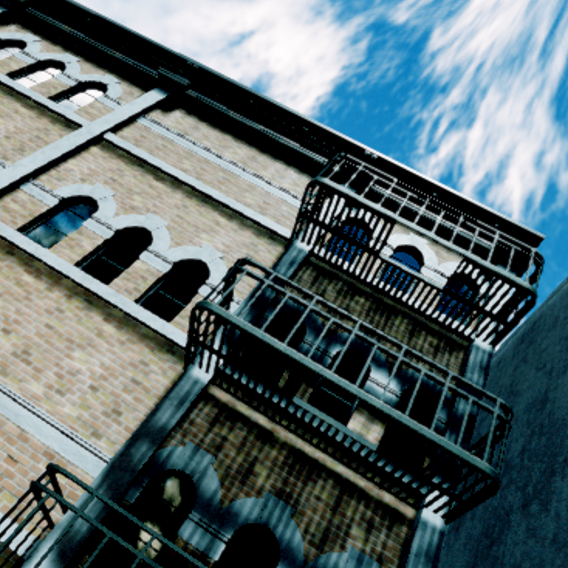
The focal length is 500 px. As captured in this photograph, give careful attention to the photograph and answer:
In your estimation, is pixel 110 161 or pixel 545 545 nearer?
pixel 545 545

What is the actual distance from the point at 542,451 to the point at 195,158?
7.24 m

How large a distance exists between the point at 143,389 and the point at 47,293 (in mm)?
1794

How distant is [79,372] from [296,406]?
2.47m

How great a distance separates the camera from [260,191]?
8330 millimetres

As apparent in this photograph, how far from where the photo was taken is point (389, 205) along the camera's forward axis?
344 inches

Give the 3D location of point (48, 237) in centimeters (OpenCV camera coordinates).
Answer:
(-327, -67, 701)

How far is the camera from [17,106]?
331 inches

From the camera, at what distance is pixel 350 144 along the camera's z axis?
30.1ft

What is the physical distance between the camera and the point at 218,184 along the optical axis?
26.9 ft

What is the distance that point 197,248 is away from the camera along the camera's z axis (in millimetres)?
7196

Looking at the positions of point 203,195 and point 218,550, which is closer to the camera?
point 218,550

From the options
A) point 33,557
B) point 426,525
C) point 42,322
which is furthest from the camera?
point 42,322

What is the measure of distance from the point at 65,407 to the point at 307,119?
6.53 m

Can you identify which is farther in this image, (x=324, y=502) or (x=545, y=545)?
(x=545, y=545)

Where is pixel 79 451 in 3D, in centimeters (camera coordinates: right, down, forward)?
(-205, 167, 514)

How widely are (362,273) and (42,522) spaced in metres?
4.87

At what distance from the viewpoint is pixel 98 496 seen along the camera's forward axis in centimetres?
365

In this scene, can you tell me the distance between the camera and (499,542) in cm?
729

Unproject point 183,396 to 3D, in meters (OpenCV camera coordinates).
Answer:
(-1.10, 1.23, 5.57)

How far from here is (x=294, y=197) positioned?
838cm

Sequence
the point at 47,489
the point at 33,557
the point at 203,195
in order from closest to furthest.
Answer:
the point at 47,489 < the point at 33,557 < the point at 203,195

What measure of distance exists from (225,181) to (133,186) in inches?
57.8
